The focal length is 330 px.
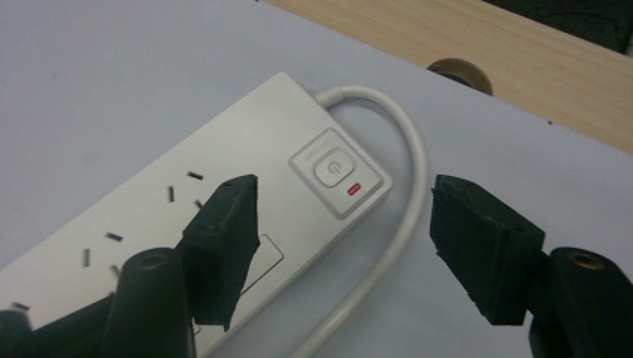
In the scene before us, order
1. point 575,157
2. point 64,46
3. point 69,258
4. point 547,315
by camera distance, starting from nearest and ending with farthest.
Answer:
1. point 547,315
2. point 69,258
3. point 575,157
4. point 64,46

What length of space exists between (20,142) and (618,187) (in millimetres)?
336

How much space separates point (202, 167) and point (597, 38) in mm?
1233

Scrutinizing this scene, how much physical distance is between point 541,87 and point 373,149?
13.9cm

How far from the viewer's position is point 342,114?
0.625 feet

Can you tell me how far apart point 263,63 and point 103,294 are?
5.88 inches

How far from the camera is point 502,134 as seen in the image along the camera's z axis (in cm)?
18.7

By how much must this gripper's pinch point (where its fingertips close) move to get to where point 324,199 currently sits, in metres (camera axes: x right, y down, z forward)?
(-0.005, 0.003, 0.036)

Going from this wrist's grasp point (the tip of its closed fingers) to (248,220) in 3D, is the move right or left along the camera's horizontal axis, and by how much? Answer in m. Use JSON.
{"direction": "left", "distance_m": 0.027}

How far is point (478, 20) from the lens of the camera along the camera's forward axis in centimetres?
24.1

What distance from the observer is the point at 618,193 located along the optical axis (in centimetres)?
17.5

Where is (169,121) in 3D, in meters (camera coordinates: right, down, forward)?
(-0.086, -0.033, 0.189)

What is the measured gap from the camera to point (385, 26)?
23.9cm

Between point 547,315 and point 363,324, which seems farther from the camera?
point 363,324

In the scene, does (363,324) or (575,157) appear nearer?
(363,324)

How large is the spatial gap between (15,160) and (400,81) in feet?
0.74

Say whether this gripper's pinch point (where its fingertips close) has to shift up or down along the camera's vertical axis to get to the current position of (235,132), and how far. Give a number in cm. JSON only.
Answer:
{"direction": "up", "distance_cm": 3.0}

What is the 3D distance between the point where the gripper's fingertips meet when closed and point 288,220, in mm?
42

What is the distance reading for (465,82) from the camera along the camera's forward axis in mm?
227

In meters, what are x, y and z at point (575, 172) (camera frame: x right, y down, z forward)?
(0.145, -0.003, 0.179)

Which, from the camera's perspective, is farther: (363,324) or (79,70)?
(79,70)

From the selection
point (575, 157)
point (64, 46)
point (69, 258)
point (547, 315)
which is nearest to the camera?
point (547, 315)

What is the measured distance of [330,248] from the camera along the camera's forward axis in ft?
0.49

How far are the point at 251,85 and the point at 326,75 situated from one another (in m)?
0.05

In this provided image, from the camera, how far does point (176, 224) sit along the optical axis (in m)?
0.15

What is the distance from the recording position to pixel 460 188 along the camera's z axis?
0.09 m

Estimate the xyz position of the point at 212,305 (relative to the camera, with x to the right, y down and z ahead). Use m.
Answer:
(-0.022, 0.027, 0.069)
